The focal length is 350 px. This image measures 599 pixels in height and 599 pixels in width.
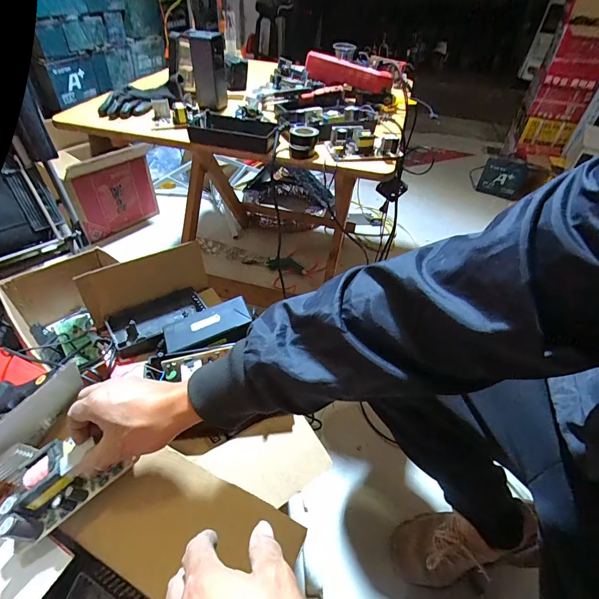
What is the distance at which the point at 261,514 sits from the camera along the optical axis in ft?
1.33

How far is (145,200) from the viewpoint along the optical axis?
1330 millimetres

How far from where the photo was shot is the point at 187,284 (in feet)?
2.32

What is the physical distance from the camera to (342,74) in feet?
2.39

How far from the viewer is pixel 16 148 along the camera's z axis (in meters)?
0.78

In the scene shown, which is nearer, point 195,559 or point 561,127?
point 195,559

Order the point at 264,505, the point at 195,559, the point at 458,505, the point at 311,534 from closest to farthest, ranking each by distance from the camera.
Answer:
the point at 195,559 → the point at 264,505 → the point at 458,505 → the point at 311,534

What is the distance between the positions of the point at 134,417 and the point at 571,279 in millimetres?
366

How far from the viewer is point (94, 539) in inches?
16.86

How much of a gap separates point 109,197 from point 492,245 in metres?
1.30

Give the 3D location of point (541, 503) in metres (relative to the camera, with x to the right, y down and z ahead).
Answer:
(0.242, 0.203, 0.354)

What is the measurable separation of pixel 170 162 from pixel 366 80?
1.07 metres

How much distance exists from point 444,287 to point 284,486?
1.274ft

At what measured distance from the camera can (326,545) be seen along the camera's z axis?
0.66m

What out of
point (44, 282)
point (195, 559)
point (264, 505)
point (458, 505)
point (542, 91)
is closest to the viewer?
point (195, 559)

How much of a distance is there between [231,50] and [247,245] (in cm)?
59.6

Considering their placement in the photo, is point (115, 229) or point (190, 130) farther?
point (115, 229)

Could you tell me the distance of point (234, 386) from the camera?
334 millimetres

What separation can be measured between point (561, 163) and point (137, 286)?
1.68 m

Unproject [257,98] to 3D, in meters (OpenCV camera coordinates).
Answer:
(-0.089, -0.422, 0.743)

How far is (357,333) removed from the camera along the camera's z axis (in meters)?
0.30

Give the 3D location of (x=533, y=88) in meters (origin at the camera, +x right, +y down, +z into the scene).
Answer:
(1.007, -0.908, 1.524)

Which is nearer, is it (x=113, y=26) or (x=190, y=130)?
(x=190, y=130)
